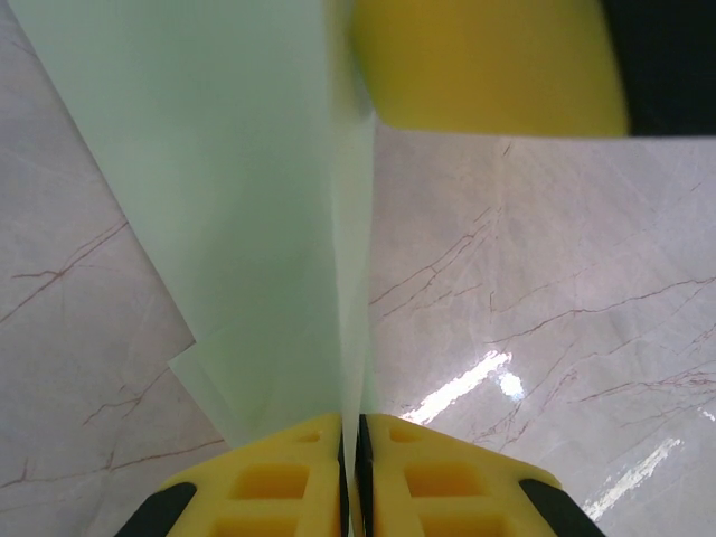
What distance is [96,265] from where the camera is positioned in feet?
0.284

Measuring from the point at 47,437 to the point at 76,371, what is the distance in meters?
0.014

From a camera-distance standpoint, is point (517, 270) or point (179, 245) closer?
point (179, 245)

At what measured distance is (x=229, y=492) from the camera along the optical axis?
6.1 cm

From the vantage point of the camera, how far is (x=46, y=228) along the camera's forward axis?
8.4 centimetres

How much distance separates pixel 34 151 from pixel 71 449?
5.8cm

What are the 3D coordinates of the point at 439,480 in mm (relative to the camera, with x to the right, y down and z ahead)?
(14, 33, 69)

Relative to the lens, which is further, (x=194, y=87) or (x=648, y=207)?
(x=648, y=207)

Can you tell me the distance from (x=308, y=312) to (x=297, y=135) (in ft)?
0.124

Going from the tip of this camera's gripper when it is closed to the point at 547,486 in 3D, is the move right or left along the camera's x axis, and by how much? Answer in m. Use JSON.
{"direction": "right", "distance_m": 0.027}

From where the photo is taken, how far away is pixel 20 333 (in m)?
0.083

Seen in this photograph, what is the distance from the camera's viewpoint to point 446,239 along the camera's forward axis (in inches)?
4.19

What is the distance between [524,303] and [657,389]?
0.051 metres

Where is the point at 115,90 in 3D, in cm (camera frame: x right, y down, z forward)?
(-4.7, -3.6, 8.6)

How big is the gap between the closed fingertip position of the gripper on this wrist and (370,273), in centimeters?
3.6

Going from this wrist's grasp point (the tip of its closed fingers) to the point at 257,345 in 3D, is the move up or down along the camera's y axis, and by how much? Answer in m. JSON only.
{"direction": "up", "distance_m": 0.019}

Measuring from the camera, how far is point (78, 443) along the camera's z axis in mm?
86

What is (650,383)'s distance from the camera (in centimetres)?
12.3

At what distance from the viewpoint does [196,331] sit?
0.300 ft

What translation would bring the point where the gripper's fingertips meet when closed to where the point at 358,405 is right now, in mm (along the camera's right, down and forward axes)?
(1, -6, 3)

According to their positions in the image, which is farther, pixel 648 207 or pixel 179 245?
pixel 648 207

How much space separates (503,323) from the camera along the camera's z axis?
0.111 meters

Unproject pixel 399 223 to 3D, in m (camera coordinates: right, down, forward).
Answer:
(0.011, -0.011, 0.103)
